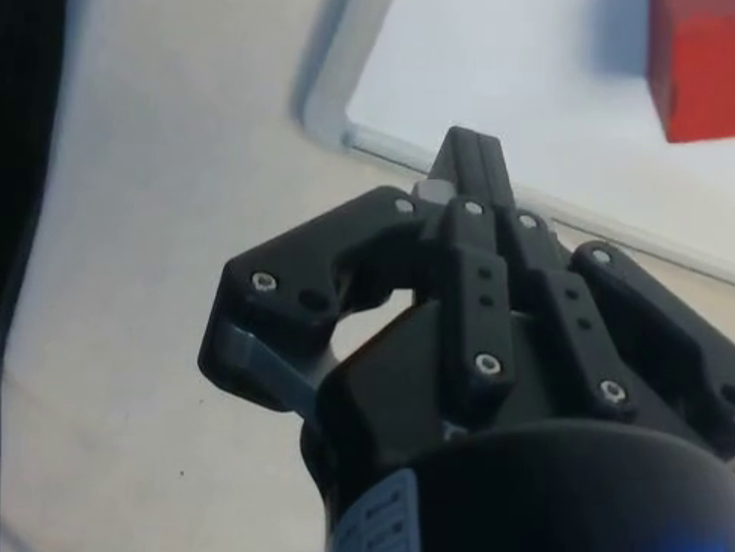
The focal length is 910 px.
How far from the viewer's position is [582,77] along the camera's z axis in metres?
0.381

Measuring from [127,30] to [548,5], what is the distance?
0.171 m

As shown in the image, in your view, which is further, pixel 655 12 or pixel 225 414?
pixel 225 414

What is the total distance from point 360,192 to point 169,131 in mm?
91

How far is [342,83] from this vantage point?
0.389 m

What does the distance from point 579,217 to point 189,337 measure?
0.217m

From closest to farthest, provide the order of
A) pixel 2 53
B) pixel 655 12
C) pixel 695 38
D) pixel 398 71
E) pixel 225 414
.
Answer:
pixel 695 38 < pixel 655 12 < pixel 398 71 < pixel 225 414 < pixel 2 53

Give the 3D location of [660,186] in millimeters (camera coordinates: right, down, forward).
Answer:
(131, -40, 414)

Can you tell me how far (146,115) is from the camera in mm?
409

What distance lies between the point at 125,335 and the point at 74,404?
7.1 cm

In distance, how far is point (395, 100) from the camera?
0.391 metres

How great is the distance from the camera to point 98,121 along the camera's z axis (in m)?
0.412

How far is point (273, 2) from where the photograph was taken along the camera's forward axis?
372 millimetres

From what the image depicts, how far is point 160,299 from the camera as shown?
48.1 cm

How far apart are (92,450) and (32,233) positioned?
0.550ft

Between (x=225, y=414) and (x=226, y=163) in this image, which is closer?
(x=226, y=163)

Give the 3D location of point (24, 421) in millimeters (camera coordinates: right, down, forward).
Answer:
(-206, 88, 550)

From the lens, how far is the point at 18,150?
109.0 cm

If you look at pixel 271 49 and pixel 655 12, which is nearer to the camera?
pixel 655 12

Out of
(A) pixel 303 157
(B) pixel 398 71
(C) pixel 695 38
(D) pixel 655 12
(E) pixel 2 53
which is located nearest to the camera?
(C) pixel 695 38

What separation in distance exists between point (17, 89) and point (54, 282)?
650mm

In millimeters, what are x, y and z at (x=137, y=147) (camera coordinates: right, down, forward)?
(-105, -59, 420)

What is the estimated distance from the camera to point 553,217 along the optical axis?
1.381ft
